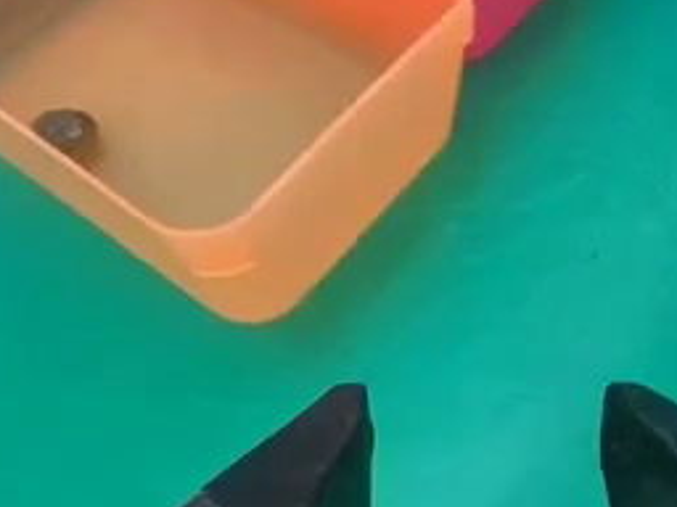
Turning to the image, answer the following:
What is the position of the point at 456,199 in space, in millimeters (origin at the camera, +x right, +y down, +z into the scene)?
(43, -19, 306)

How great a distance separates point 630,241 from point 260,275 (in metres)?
0.13

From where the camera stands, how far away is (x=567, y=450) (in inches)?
9.93

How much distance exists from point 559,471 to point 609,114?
0.14 meters

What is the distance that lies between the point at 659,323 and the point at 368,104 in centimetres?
11.8

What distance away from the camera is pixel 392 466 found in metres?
0.26

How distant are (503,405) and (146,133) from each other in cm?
17.5

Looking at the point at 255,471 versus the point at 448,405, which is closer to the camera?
the point at 255,471

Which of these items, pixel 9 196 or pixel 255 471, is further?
pixel 9 196

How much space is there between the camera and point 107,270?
1.024 feet

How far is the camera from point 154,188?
1.071 ft

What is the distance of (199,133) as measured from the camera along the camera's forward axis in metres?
0.34

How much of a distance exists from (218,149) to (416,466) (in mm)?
146

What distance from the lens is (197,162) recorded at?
1.083ft

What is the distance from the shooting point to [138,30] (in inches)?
14.69

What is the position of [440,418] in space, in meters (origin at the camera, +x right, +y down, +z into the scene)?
(0.032, 0.051, 0.264)

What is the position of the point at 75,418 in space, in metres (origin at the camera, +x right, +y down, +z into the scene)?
(-0.084, 0.054, 0.283)

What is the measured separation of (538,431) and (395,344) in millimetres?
54

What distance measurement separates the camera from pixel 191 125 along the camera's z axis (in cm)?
34.0

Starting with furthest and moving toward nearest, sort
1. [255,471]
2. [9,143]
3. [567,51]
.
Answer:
[567,51] > [9,143] > [255,471]

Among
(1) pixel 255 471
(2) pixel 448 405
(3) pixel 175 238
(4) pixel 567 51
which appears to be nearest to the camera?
(1) pixel 255 471

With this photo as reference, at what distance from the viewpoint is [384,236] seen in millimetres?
302

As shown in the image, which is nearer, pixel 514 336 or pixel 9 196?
pixel 514 336
